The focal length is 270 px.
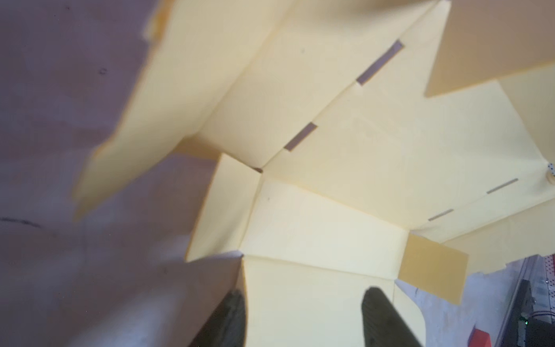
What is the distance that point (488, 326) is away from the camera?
0.351 metres

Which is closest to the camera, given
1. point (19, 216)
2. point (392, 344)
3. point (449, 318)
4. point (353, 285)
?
point (392, 344)

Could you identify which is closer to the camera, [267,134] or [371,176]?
[267,134]

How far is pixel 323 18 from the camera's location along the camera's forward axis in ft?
0.237

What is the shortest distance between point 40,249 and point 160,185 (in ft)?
0.126

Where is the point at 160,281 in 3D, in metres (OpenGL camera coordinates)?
(-0.046, -0.040, -0.117)

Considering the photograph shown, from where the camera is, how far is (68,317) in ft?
0.332

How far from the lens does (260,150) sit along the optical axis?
0.119 metres

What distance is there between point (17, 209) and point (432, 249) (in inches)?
9.26

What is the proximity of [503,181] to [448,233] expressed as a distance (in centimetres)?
8.1

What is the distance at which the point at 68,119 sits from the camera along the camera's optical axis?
9.8 cm

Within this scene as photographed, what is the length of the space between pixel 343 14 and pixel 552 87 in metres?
0.095

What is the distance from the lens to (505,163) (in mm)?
139

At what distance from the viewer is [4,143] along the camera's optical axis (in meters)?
0.090

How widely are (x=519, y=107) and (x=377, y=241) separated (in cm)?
11.6

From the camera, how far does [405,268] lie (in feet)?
0.695

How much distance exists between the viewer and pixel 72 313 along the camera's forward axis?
102 millimetres

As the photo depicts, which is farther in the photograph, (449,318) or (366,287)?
(449,318)

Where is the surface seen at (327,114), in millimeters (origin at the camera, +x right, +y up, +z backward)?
(20, 22, -104)

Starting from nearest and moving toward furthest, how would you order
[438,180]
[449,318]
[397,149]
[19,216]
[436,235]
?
[19,216] < [397,149] < [438,180] < [436,235] < [449,318]

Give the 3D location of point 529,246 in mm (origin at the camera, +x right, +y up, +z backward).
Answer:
(200, -54, -196)

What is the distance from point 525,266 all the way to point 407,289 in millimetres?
455

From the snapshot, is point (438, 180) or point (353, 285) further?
point (353, 285)
